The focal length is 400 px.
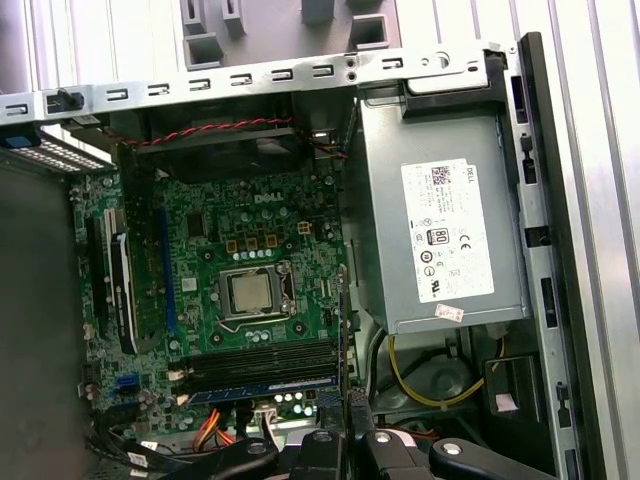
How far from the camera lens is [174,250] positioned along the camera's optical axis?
36.1 centimetres

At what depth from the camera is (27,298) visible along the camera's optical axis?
299mm

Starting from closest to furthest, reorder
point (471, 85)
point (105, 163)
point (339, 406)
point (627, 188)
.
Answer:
point (339, 406) → point (471, 85) → point (105, 163) → point (627, 188)

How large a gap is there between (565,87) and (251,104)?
1.067ft

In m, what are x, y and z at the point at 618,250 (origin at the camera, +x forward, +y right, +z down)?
(0.375, 0.287, 0.006)

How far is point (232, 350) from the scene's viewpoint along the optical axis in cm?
35.6

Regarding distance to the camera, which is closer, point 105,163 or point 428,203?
point 428,203

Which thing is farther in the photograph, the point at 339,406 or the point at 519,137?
the point at 519,137

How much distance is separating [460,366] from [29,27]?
0.533 m

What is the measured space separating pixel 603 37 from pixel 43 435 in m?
0.600

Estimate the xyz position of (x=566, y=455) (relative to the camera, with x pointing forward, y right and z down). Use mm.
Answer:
(208, 132, 112)

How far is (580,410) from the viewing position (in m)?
0.207

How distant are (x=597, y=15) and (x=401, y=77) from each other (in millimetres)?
309

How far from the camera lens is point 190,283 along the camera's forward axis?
0.359 meters

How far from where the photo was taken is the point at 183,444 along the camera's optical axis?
0.346 metres

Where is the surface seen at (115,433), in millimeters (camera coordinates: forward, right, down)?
(326, -168, 157)

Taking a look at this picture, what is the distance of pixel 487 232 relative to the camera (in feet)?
0.727

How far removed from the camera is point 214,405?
0.343 metres

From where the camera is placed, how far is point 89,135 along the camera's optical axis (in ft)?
0.870

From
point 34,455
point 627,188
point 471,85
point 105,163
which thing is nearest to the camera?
point 471,85

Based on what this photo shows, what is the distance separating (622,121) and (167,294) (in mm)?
457

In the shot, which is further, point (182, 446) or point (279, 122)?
point (182, 446)

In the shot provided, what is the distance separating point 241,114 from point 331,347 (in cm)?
21.4
